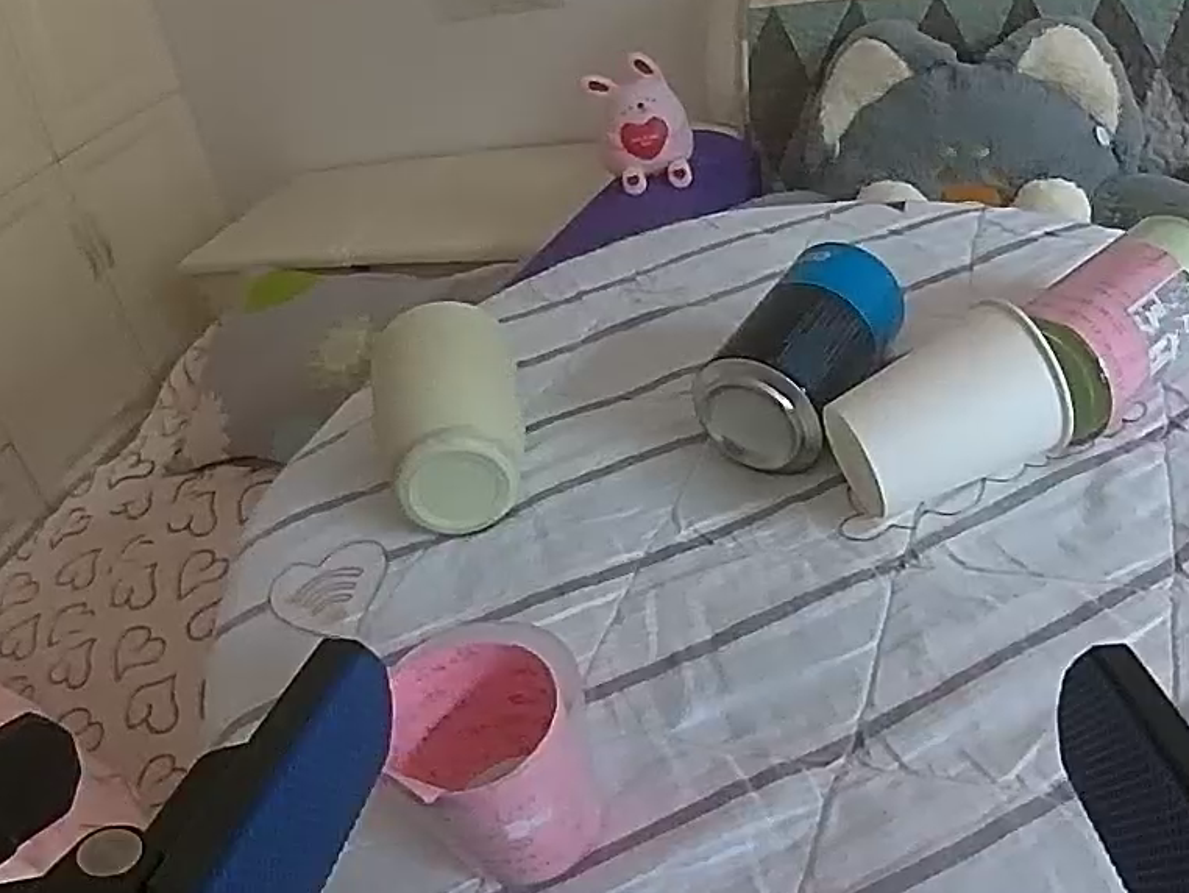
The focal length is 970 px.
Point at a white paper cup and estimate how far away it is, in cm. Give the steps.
Position in the image: (966, 405)
Edge pixels: (917, 346), (976, 479)
Apparent size = sqrt((976 - 917)**2 + (479 - 346)**2) = 145 px
Actual size ~ 5.9 cm
Depth = focal length * actual size / apparent size = 970 * 5.9 / 145 = 39.5 cm
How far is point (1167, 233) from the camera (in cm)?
42.9
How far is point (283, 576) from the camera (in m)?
0.430
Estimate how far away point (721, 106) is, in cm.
126.9
